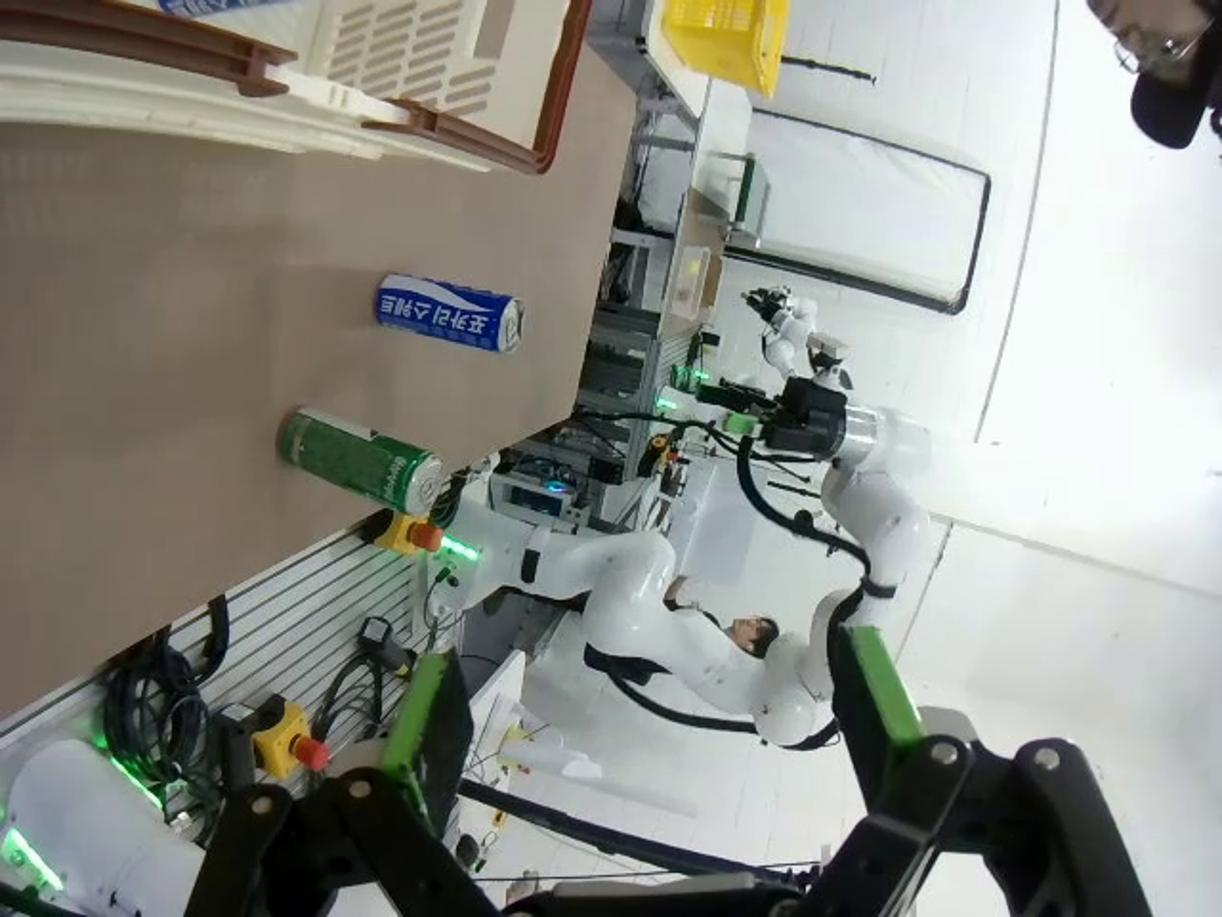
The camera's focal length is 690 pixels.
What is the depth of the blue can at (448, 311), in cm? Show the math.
Physical size: about 4.7 cm
Edges: (443, 338), (454, 286)
Size in pixels = sqrt((454 - 443)^2 + (338 - 286)^2) = 53 px
Depth = focal length * physical size / size in pixels = 690 * 4.7 / 53 = 61.2 cm
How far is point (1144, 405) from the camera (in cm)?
371.5
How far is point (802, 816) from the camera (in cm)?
336.0
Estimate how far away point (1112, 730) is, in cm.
424.3
